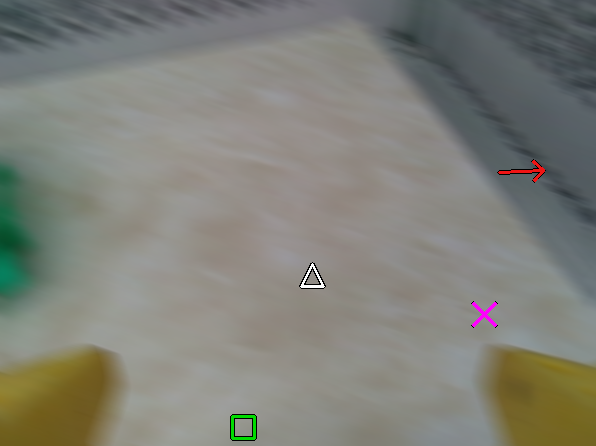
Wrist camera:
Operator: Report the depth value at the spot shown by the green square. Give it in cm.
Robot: 21.3 cm
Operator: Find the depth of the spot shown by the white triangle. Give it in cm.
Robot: 27.1 cm
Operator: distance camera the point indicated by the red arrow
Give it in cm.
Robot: 36.3 cm
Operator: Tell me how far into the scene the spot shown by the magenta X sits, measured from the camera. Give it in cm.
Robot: 24.7 cm
